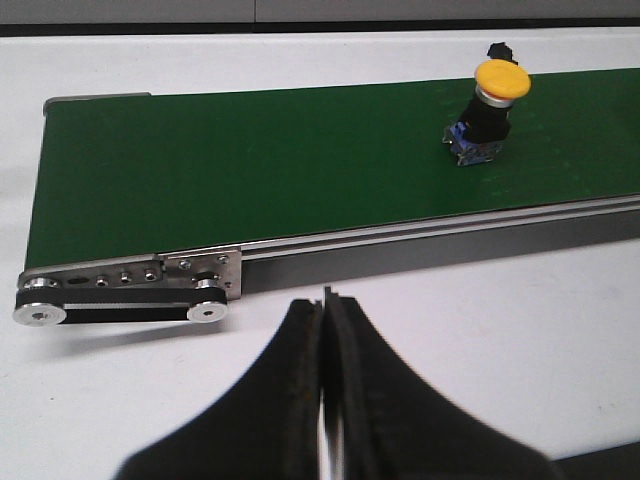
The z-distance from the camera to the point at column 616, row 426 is 34.6 centimeters.
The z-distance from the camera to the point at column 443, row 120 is 41.5 centimeters.
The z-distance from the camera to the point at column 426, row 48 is 59.4 centimeters.
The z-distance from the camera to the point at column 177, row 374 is 33.5 centimeters.
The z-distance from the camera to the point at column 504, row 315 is 38.9 centimeters.
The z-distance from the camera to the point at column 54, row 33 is 53.5 centimeters.
